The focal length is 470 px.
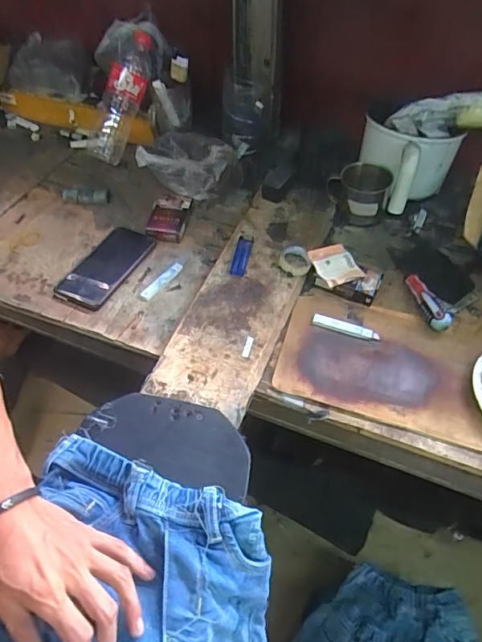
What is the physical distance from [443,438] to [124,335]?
1.397 ft

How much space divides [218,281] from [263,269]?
7.1 centimetres

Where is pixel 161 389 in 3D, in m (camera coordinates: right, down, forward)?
(-0.097, 0.084, 0.570)

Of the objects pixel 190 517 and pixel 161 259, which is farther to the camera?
pixel 161 259

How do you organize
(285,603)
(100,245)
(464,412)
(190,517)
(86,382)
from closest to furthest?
(190,517) → (464,412) → (100,245) → (285,603) → (86,382)

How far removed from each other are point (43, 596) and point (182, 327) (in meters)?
0.342

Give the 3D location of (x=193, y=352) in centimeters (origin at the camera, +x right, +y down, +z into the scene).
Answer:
(-6.2, 4.1, 60.3)

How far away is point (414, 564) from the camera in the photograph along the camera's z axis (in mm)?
1214

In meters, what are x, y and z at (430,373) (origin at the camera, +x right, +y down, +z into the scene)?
(0.251, 0.069, 0.616)

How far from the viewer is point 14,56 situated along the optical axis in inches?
36.70

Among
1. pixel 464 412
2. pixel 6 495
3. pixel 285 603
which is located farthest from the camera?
pixel 285 603

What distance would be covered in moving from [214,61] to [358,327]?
0.583 metres

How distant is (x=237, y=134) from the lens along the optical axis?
83.2 centimetres

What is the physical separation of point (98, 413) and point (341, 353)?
318 mm

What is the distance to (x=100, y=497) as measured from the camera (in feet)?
1.532

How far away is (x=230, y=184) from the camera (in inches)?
33.68

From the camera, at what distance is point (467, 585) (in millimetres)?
1171

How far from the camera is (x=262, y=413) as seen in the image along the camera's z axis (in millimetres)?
655

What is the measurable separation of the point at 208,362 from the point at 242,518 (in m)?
0.204

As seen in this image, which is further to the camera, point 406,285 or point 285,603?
point 285,603

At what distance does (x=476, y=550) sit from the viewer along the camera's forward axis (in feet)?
3.917

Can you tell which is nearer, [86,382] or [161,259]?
[161,259]

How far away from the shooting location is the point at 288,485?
1267 mm
